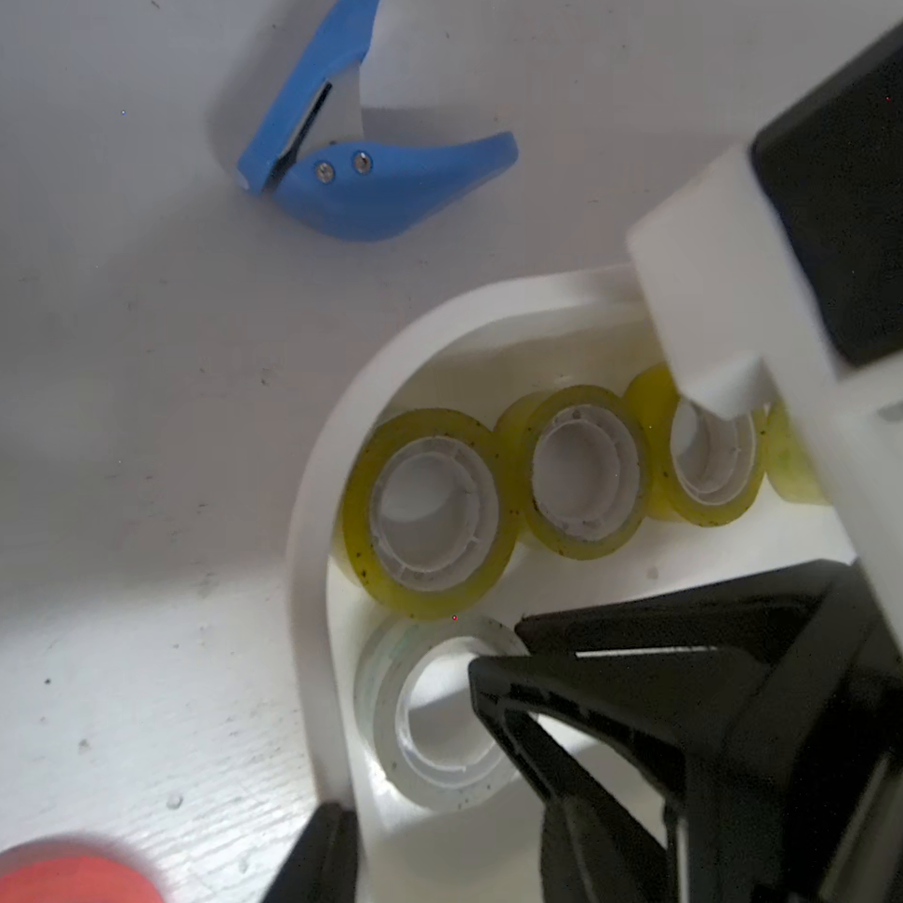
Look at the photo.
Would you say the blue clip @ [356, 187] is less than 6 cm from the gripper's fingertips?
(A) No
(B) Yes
A
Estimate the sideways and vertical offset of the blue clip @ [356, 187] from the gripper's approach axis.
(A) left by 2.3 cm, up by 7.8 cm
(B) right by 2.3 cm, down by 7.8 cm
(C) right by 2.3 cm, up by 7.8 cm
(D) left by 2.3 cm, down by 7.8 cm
A
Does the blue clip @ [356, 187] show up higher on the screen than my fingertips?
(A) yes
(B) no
A
